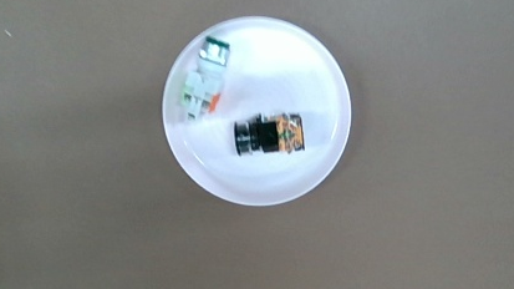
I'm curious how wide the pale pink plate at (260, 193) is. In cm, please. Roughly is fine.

18 cm

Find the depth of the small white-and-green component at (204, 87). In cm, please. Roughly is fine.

45 cm

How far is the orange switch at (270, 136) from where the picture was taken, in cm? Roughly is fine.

47 cm

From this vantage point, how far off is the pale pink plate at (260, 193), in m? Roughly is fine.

0.50 m

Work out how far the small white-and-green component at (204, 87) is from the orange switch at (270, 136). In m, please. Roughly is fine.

0.08 m

